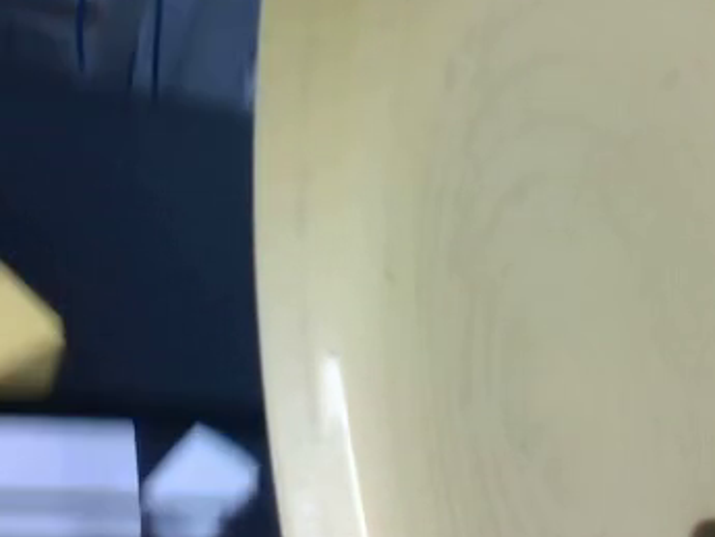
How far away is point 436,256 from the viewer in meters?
0.21

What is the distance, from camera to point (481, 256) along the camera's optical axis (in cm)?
19.6

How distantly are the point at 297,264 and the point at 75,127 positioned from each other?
358mm

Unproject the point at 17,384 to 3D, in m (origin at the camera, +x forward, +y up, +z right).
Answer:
(0.453, -0.042, -0.123)

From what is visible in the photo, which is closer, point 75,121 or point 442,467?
point 442,467

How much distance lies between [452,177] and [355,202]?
0.112 feet

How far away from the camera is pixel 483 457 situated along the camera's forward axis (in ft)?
0.67

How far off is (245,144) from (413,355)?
392 mm

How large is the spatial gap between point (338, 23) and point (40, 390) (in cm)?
29.1

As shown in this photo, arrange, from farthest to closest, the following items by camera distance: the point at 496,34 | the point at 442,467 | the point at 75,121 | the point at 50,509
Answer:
the point at 75,121 > the point at 50,509 > the point at 442,467 > the point at 496,34

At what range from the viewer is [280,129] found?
0.23 metres

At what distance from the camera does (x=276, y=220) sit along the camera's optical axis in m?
0.24

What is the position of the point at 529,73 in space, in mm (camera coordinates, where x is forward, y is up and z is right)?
(168, 26, 23)

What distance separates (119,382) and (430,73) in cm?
31.7

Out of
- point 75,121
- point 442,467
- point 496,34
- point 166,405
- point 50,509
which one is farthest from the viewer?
point 75,121

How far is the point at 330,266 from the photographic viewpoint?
0.24m

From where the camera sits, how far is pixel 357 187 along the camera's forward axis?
0.747ft

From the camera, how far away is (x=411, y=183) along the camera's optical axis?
21.3cm

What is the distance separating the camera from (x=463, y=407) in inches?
8.22

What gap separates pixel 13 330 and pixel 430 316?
0.27m

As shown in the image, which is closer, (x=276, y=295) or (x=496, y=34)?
(x=496, y=34)

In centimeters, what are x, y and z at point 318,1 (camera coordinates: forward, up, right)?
(21.1, 4.5, -0.7)

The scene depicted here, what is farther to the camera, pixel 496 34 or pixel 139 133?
pixel 139 133
